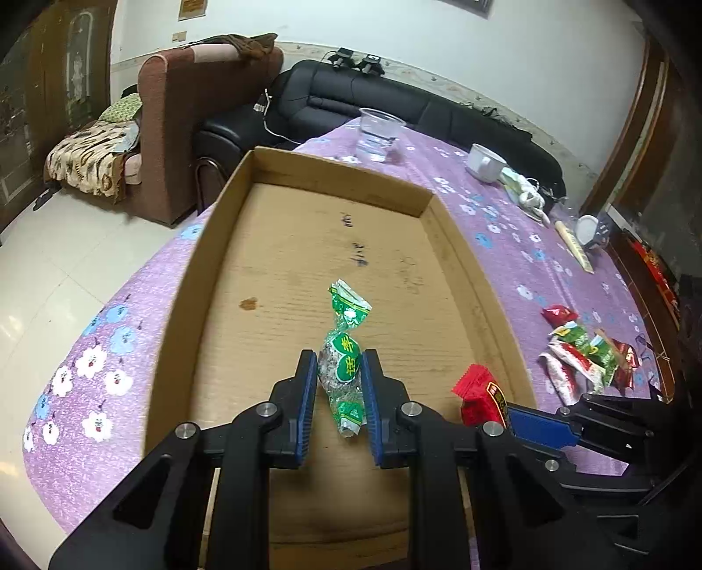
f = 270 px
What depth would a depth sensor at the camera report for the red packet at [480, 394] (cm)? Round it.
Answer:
10cm.
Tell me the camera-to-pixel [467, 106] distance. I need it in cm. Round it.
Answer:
125cm.
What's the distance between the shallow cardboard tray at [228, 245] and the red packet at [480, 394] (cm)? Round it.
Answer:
19cm.
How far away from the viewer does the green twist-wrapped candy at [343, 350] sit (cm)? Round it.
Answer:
12cm.
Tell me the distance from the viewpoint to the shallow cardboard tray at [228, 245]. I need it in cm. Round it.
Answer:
19cm.
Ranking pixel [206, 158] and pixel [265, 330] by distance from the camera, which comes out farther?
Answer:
Pixel [206, 158].
